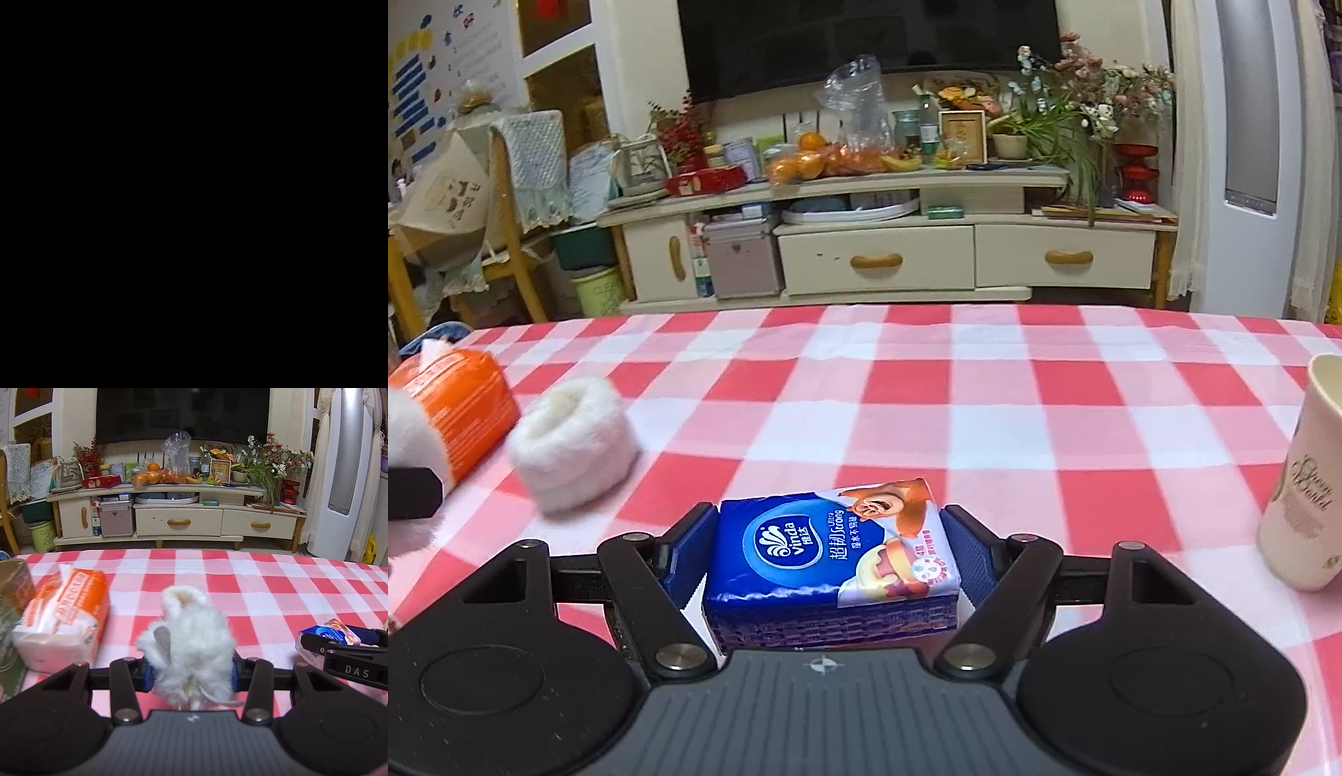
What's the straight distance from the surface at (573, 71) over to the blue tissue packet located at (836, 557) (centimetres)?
Estimated: 191.7 cm.

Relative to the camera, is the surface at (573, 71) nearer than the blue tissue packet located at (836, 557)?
no

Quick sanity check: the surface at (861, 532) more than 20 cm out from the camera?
no

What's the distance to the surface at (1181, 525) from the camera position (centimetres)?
Around 15.5 cm.

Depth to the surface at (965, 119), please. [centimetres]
The surface at (965, 119) sits about 114.3 cm away.

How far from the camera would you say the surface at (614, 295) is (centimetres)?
Maybe 143.3 cm.

